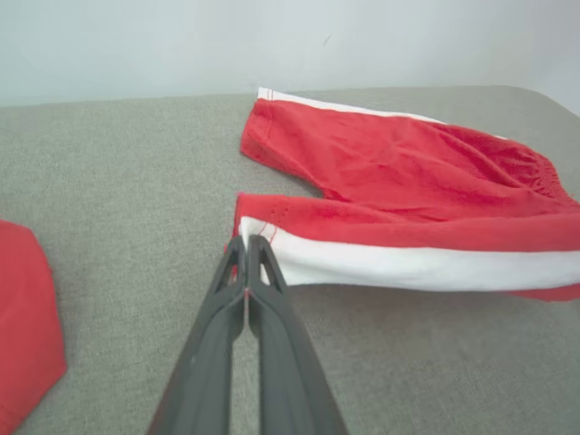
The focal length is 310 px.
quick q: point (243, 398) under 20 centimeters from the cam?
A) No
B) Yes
B
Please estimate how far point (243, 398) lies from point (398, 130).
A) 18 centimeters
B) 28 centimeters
B
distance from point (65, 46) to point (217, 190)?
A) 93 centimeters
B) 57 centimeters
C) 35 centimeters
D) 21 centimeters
C
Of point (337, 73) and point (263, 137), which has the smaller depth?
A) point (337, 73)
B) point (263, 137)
B
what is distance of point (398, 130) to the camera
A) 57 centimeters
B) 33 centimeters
B
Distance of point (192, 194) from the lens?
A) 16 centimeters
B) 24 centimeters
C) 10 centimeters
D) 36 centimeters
B
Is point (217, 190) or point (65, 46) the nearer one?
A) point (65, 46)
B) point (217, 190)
B
